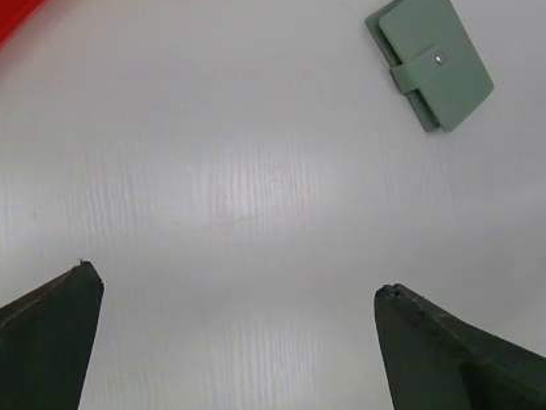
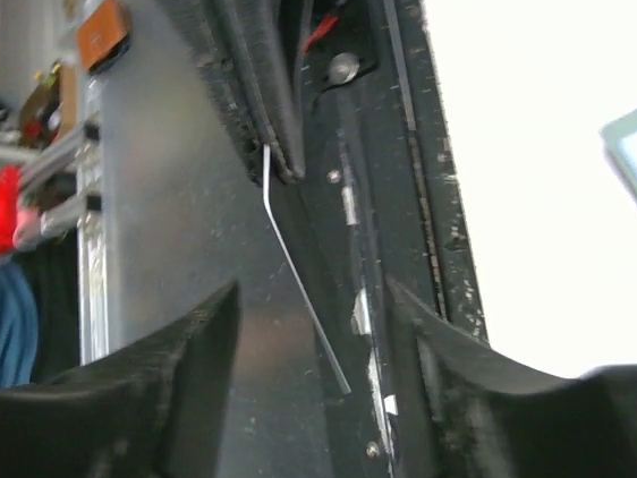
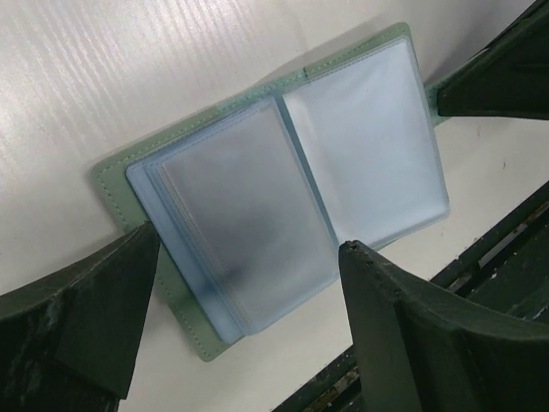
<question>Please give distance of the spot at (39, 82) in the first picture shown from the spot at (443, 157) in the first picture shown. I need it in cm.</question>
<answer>It comes to 30.7 cm.</answer>
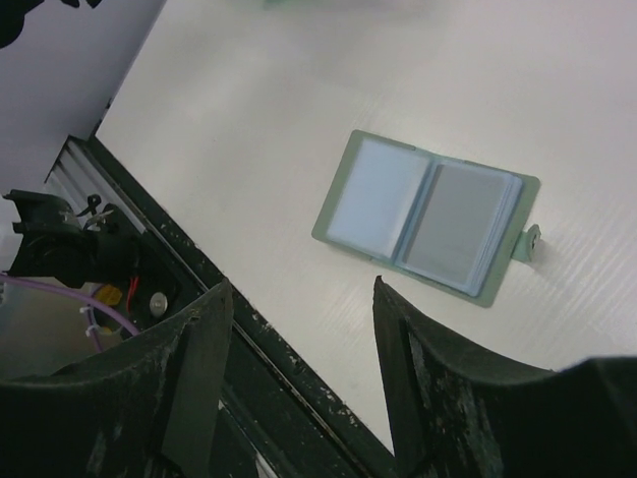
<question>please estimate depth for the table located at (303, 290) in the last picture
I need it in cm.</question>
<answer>Estimated at 38.0 cm.</answer>
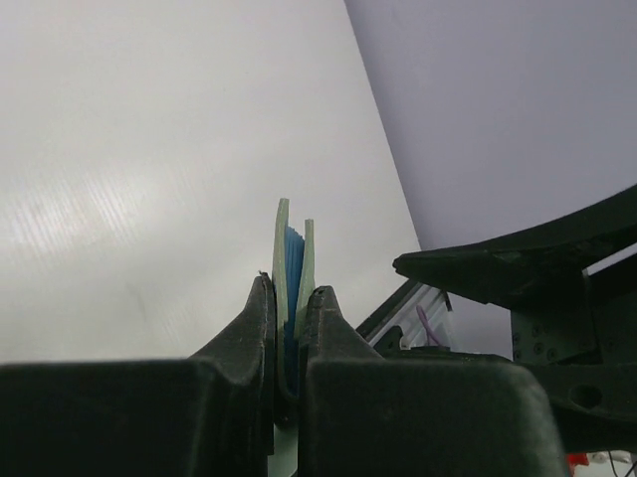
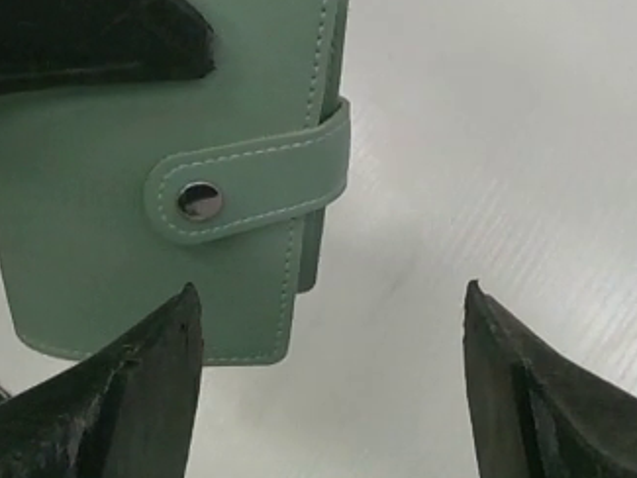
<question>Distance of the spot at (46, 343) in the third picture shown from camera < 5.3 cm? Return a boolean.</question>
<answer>false</answer>
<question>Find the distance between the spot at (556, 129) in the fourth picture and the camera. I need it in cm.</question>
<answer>The depth is 29.3 cm.</answer>
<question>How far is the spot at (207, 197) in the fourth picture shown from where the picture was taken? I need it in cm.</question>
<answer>Its depth is about 46.6 cm.</answer>
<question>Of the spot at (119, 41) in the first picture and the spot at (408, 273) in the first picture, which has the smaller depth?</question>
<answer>Pretty sure it's the spot at (119, 41) in the first picture.</answer>
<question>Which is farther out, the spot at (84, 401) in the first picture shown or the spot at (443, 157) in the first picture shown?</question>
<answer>the spot at (443, 157) in the first picture shown</answer>
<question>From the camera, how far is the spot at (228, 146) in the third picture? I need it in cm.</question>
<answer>The depth is 16.7 cm.</answer>
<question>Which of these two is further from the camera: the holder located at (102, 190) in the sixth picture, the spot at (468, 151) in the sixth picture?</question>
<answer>That would be the spot at (468, 151) in the sixth picture.</answer>
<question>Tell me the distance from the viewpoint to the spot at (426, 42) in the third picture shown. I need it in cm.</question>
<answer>About 21.1 cm.</answer>
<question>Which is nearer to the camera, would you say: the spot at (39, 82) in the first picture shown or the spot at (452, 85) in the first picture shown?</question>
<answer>The closer one is the spot at (39, 82) in the first picture shown.</answer>
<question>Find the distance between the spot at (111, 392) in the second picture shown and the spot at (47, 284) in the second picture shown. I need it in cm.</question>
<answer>Straight line: 90.3 cm.</answer>
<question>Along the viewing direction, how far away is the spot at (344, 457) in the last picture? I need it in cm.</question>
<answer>It's about 38.4 cm away.</answer>
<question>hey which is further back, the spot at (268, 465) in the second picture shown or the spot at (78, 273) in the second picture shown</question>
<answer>The more distant is the spot at (78, 273) in the second picture shown.</answer>
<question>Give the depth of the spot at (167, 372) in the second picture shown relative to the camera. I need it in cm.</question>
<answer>Around 8.4 cm.</answer>
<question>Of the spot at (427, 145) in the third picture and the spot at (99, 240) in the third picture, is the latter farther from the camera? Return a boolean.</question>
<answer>false</answer>
